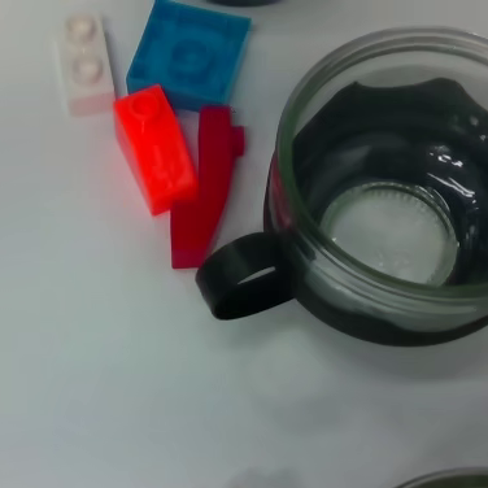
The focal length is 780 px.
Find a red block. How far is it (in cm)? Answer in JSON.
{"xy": [147, 129], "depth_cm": 23.9}
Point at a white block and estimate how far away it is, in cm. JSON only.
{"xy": [87, 81], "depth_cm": 25.6}
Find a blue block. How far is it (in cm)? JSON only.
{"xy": [191, 48], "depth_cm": 25.3}
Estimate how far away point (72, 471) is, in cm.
21.7
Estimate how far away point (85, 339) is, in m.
0.230
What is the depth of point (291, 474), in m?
0.213
